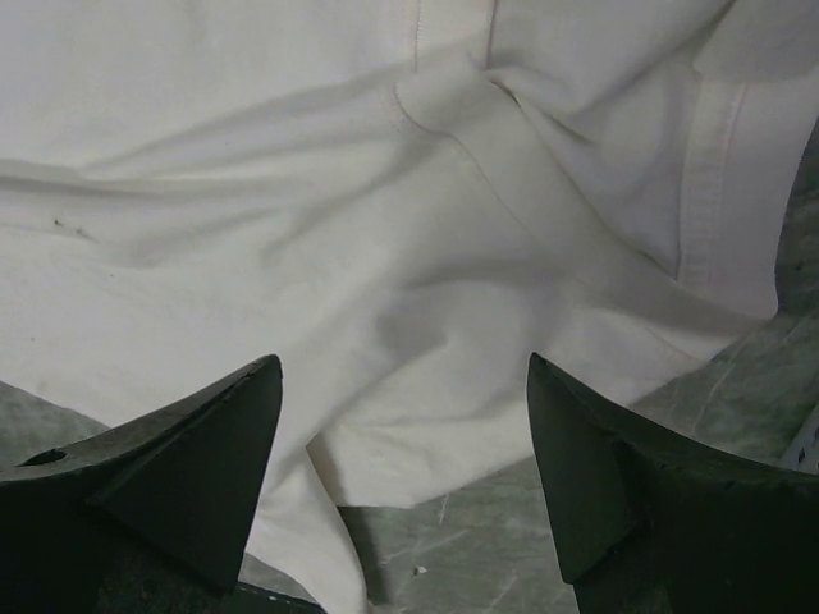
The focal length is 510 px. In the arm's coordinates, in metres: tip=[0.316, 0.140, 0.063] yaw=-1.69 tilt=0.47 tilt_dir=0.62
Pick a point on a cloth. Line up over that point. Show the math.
Cloth: pixel (397, 197)
Spot straight below the gripper: (449, 290)
Error right in the picture ≈ -0.019 m
Error up in the picture ≈ 0.034 m
Picture right, in the arm's axes = (cos(yaw), sin(yaw)) = (cos(-1.69), sin(-1.69)) = (-0.119, -0.993)
Picture up, in the arm's axes = (-sin(yaw), cos(yaw)) = (0.993, -0.119)
Move = error right * picture right + error up * picture up = -0.019 * (-0.119, -0.993) + 0.034 * (0.993, -0.119) = (0.036, 0.015) m
New position = tip + move = (0.316, 0.140) + (0.036, 0.015) = (0.352, 0.155) m
Distance to move = sqrt(0.036^2 + 0.015^2) = 0.039 m
Lined up before the move (within 0.02 m)? 0.039 >= 0.02, so no
